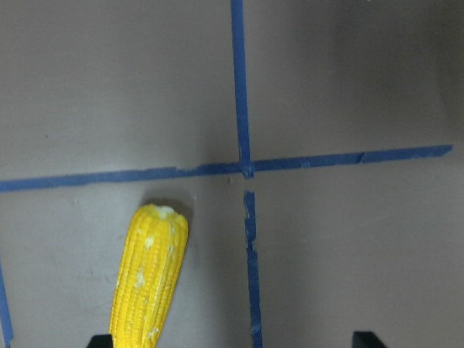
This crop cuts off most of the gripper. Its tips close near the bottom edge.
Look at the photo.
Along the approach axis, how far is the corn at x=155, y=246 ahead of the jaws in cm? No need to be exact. 16
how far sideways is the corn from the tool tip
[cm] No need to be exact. 5 left
